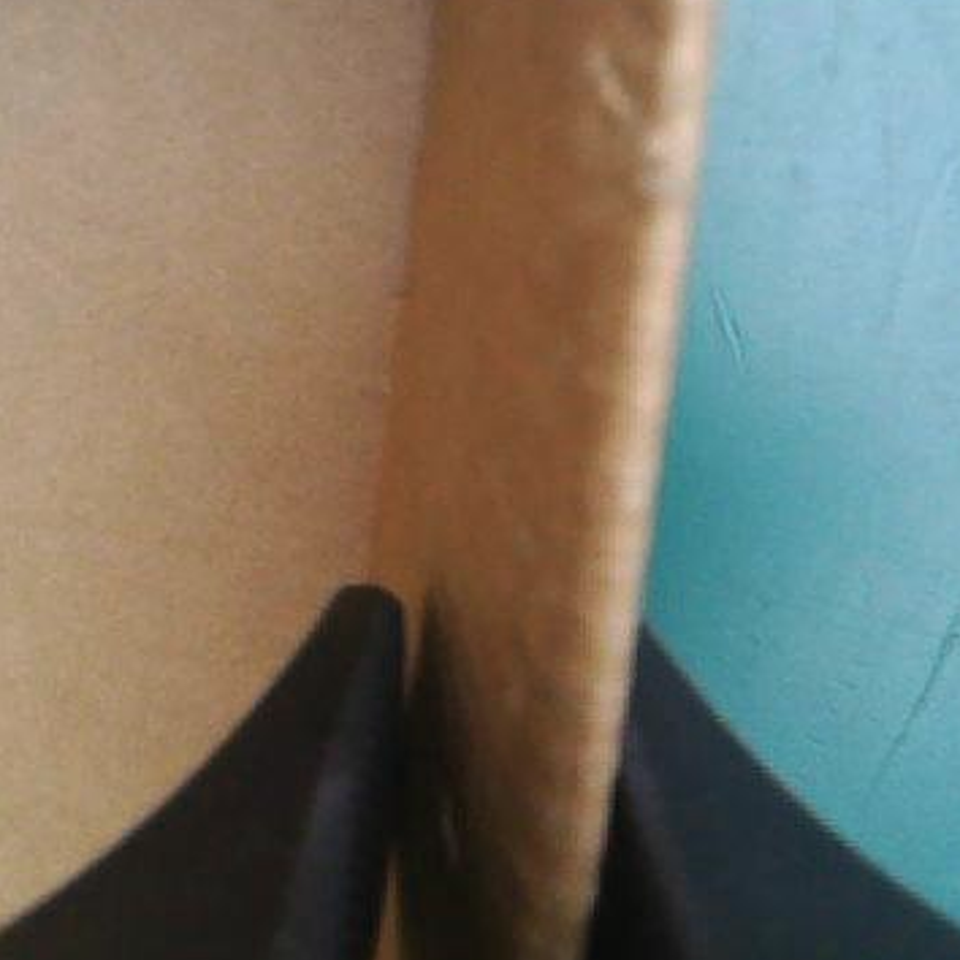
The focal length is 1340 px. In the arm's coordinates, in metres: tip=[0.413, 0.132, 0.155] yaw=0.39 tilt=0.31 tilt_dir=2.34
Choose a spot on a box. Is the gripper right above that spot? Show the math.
Box: pixel (147, 193)
Going straight down, the gripper lands at: (530, 529)
Error right in the image ≈ -0.054 m
Error up in the image ≈ 0.046 m
Image right, in the arm's axes = (cos(yaw), sin(yaw)) = (cos(0.39), sin(0.39)) = (0.925, 0.380)
Image up, in the arm's axes = (-sin(yaw), cos(yaw)) = (-0.380, 0.925)
Move = error right × image right + error up × image up = -0.054 × (0.925, 0.380) + 0.046 × (-0.380, 0.925) = (-0.067, 0.022) m
Target = tip + move = (0.413, 0.132) + (-0.067, 0.022) = (0.346, 0.154) m
Length of the move = √((-0.067)² + 0.022²) = 0.071 m
Lined up (within 0.02 m)? 0.071 ≥ 0.02, so no
